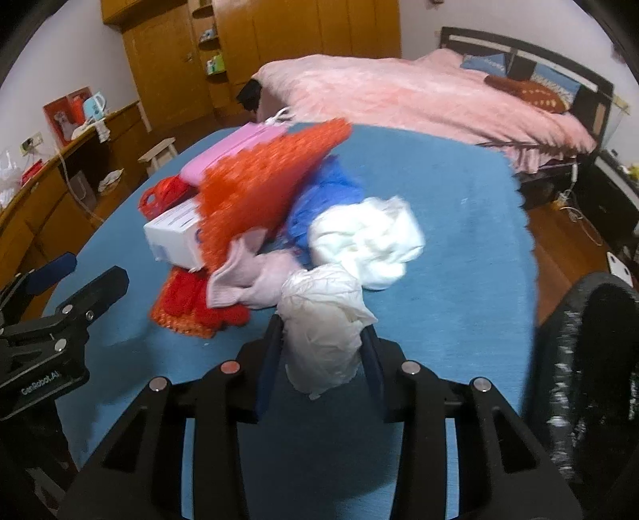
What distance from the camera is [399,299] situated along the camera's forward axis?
0.163 metres

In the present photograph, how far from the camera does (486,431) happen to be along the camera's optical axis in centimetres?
4.3

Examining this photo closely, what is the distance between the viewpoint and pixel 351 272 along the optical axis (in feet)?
0.497

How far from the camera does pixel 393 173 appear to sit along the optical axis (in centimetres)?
26.6

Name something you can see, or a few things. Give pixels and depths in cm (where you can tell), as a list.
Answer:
- dark mesh bin (591, 360)
- crumpled white plastic wad (324, 328): 9.6 cm

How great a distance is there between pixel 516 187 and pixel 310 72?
652mm

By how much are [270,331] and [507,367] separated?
0.501ft

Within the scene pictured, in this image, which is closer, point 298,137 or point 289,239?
point 298,137

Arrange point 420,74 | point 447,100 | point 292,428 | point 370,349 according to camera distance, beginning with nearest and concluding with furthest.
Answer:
point 370,349 → point 292,428 → point 447,100 → point 420,74

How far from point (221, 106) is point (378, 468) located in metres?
3.403

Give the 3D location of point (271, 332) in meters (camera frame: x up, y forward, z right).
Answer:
(-0.029, 0.097, -0.020)

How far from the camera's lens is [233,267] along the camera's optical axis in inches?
5.25

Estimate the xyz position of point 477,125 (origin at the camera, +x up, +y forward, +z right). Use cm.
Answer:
(39.8, 52.0, 45.3)

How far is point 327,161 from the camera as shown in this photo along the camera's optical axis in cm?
20.3

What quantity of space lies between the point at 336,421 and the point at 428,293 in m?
0.106

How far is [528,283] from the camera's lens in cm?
15.7

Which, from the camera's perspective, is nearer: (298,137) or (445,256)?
(298,137)

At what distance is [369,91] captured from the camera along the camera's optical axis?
1.652ft
